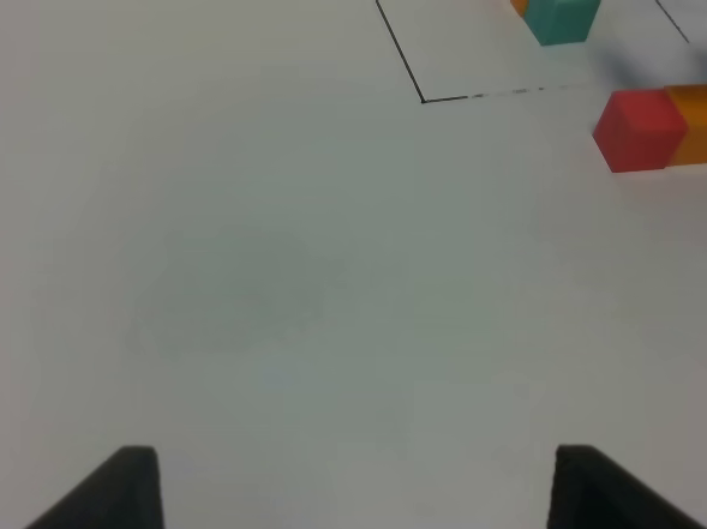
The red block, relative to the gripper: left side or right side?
right
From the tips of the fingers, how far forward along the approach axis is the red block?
0.368 metres
